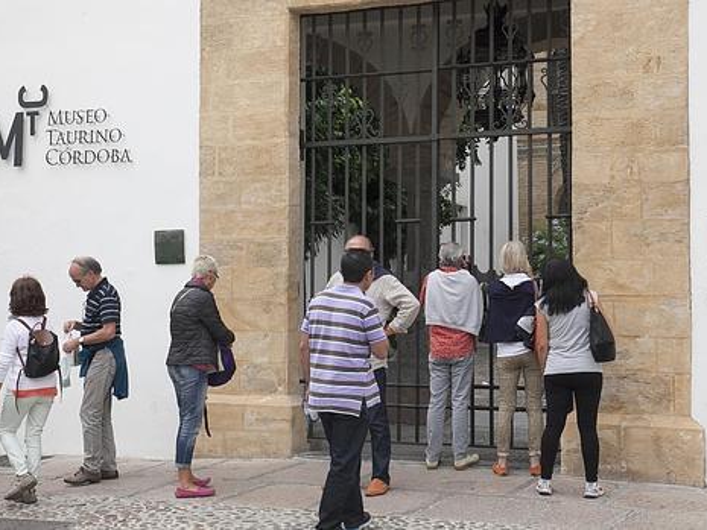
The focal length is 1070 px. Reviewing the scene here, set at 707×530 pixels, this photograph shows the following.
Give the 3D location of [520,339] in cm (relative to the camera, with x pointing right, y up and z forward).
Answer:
(121, -54, 773)

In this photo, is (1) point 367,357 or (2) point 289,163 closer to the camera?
(1) point 367,357

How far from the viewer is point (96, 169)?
9440 mm

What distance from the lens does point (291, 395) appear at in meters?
8.89

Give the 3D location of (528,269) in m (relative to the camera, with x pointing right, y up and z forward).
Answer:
(1.27, -0.03, 7.81)

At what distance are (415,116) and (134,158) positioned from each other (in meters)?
2.63

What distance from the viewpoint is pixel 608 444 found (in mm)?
7658

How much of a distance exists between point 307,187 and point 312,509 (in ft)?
10.8

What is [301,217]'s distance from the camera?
29.8 ft

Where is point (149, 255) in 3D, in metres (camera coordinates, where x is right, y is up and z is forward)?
(-1.75, 0.08, 9.20)

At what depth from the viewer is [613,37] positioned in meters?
7.84

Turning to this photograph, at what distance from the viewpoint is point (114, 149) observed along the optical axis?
936cm

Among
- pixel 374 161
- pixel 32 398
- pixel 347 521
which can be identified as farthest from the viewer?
pixel 374 161

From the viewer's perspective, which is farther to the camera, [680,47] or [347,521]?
[680,47]

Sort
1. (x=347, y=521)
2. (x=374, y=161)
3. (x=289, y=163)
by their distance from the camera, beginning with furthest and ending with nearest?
(x=374, y=161) → (x=289, y=163) → (x=347, y=521)

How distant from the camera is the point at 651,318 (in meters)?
7.64

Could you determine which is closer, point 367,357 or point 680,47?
point 367,357

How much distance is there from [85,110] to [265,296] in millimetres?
2408

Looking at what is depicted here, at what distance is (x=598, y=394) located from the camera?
714cm

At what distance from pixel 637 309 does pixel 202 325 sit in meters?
3.09

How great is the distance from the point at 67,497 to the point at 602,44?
5.08 metres

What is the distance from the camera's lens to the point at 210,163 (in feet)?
29.7

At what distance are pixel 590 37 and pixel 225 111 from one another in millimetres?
3060
